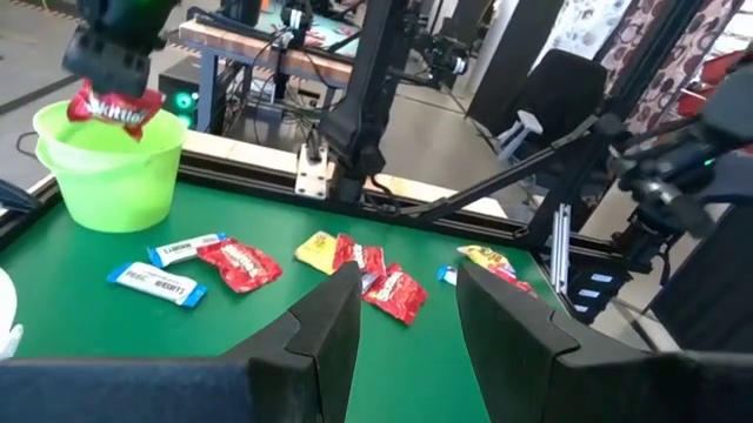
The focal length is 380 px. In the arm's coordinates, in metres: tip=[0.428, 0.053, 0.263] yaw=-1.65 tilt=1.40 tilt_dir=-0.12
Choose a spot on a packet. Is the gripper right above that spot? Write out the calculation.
Packet: at (177, 288)
Where the gripper would land: below the image
Error right in the image ≈ -0.170 m
Error up in the image ≈ 0.224 m
Image right, in the arm's axes = (cos(yaw), sin(yaw)) = (cos(-1.65), sin(-1.65)) = (-0.079, -0.997)
Image up, in the arm's axes = (-sin(yaw), cos(yaw)) = (0.997, -0.079)
Move = error right × image right + error up × image up = -0.170 × (-0.079, -0.997) + 0.224 × (0.997, -0.079) = (0.237, 0.152) m
New position = tip + move = (0.428, 0.053) + (0.237, 0.152) = (0.665, 0.205) m
Length of the move = √(0.237² + 0.152²) = 0.282 m
Lined up (within 0.02 m)? 0.282 ≥ 0.02, so no
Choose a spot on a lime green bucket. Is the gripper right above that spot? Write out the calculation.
Lime green bucket: at (115, 172)
Where the gripper would land: below the image
Error right in the image ≈ -0.260 m
Error up in the image ≈ 0.283 m
Image right, in the arm's axes = (cos(yaw), sin(yaw)) = (cos(-1.65), sin(-1.65)) = (-0.079, -0.997)
Image up, in the arm's axes = (-sin(yaw), cos(yaw)) = (0.997, -0.079)
Move = error right × image right + error up × image up = -0.260 × (-0.079, -0.997) + 0.283 × (0.997, -0.079) = (0.303, 0.237) m
New position = tip + move = (0.428, 0.053) + (0.303, 0.237) = (0.731, 0.290) m
Length of the move = √(0.303² + 0.237²) = 0.385 m
Lined up (within 0.02 m)? 0.385 ≥ 0.02, so no
